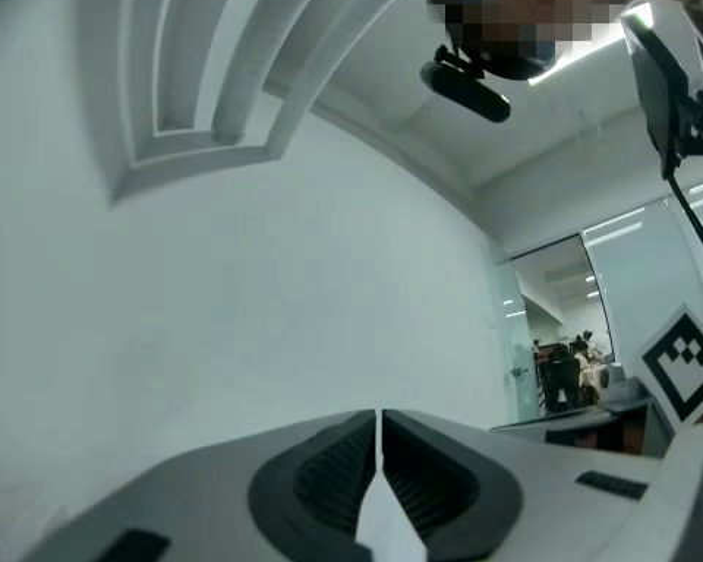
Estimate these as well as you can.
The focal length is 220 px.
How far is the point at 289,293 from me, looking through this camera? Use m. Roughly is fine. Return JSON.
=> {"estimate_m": 0.74}
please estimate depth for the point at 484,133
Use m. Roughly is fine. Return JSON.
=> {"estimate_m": 1.64}
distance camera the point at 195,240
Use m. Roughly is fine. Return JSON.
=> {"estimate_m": 0.62}
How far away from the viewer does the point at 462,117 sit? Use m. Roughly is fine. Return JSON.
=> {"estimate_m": 1.56}
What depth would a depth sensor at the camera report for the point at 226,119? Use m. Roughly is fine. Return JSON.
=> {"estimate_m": 0.67}
